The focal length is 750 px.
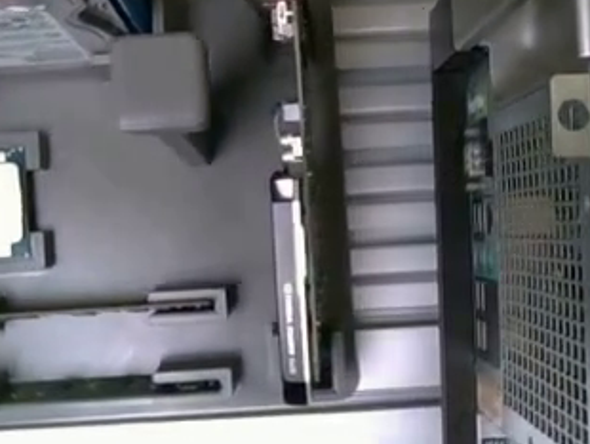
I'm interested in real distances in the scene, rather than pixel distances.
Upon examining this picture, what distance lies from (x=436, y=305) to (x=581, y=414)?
0.138 meters

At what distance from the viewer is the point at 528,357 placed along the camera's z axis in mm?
281

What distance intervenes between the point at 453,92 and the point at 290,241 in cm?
12.2

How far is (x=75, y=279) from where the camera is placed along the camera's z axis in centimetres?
35.8

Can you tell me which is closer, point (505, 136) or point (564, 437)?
point (564, 437)

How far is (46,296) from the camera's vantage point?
0.358m

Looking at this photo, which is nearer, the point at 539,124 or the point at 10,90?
the point at 539,124

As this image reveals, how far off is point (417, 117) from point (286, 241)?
0.120 meters

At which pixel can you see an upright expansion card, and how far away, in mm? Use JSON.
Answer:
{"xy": [303, 229], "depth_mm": 286}

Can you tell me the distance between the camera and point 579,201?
0.229 m

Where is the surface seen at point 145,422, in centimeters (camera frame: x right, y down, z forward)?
(-7.3, 9.8, 36.6)

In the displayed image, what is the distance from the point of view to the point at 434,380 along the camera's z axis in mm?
369

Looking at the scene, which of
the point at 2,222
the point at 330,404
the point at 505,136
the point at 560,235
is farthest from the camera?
the point at 330,404

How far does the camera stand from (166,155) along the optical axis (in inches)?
14.18

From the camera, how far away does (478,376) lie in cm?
34.9

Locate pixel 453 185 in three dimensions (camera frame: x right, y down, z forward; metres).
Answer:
(0.074, -0.017, 0.354)

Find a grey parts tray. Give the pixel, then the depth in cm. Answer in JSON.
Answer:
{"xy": [139, 164], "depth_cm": 36.0}

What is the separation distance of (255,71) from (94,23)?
9.5cm

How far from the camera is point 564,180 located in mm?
242
